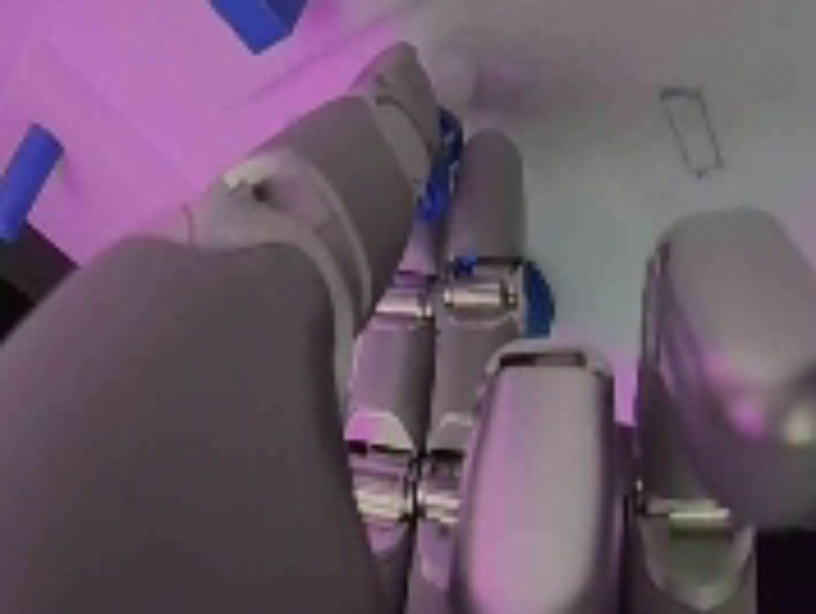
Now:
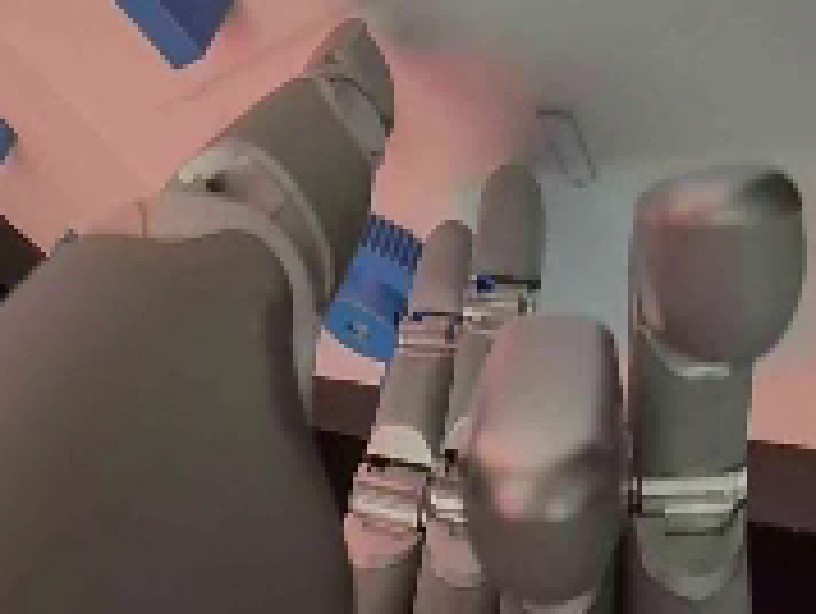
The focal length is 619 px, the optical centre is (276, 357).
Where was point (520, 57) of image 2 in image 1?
[645, 32]
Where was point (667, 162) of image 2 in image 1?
[798, 149]
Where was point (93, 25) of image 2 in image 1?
[154, 15]
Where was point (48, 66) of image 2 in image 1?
[97, 70]
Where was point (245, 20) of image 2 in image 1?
out of view
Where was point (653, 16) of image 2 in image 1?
out of view
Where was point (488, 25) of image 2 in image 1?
out of view
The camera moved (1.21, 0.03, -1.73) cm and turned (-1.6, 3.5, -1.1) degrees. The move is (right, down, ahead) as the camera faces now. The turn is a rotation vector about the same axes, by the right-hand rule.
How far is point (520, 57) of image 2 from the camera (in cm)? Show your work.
Same point in image 1: (645, 32)
Lens distortion: too large to triangulate
Depth by eye ≈ 11.4 cm
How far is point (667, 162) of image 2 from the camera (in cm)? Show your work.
Same point in image 1: (798, 149)
Lens distortion: too large to triangulate
Depth by eye ≈ 11.3 cm
